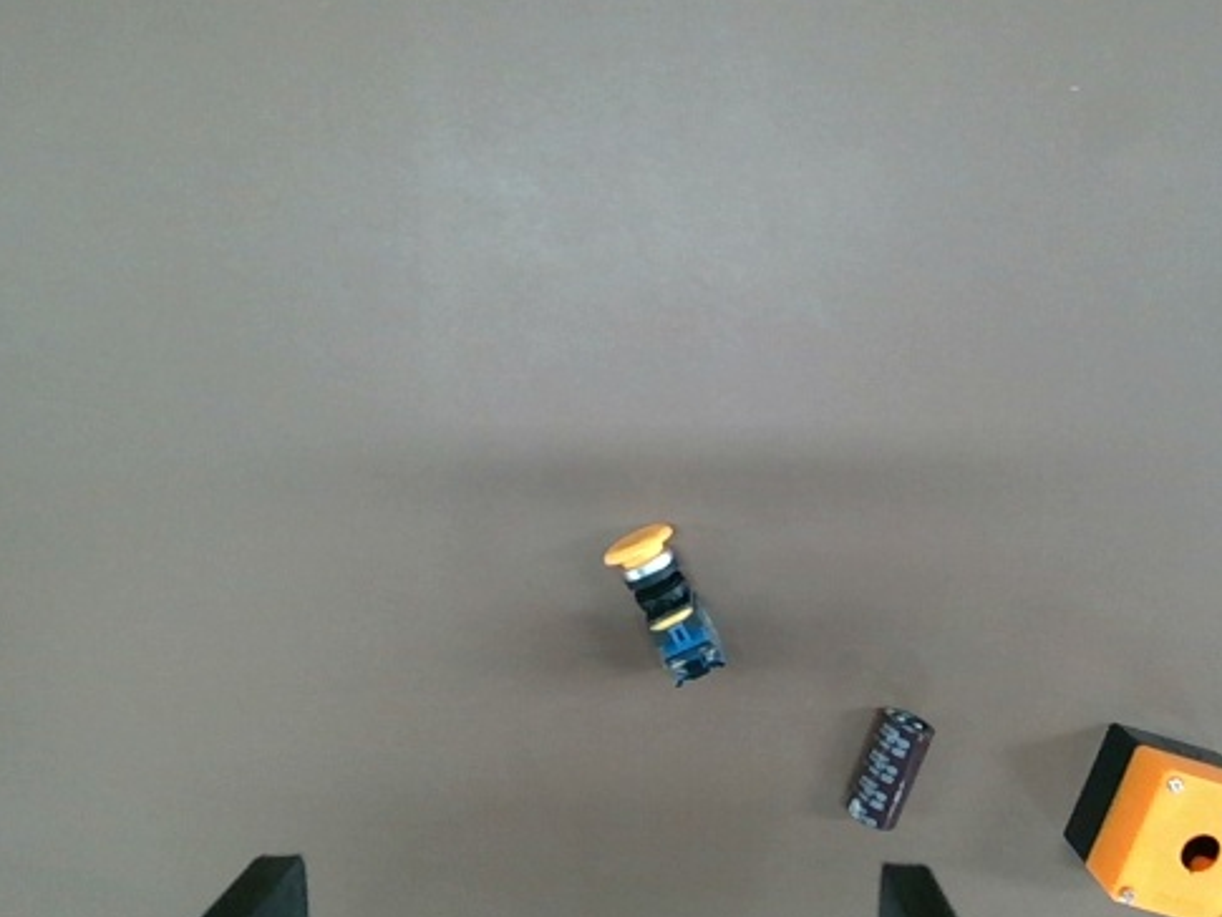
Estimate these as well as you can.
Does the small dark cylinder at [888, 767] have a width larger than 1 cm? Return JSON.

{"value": true}

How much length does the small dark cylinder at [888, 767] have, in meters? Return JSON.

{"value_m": 0.068}

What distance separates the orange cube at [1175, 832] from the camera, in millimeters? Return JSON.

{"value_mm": 494}

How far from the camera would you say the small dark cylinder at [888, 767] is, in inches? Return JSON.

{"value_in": 20.7}

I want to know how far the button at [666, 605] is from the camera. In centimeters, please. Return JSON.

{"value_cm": 50.0}

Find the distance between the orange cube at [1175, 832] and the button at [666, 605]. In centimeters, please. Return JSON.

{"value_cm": 28.4}

